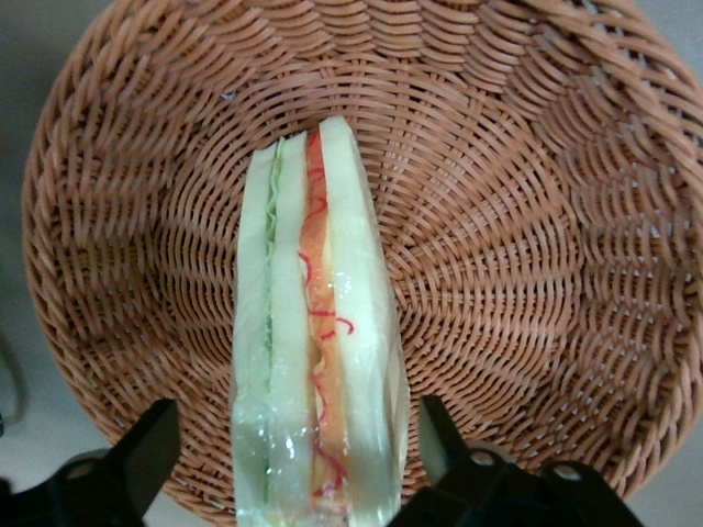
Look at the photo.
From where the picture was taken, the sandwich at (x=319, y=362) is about 0.13 metres away.
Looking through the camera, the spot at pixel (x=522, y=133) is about 0.18 metres away.
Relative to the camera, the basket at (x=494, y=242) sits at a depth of 0.20 metres.
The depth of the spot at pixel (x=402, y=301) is 0.21 metres.
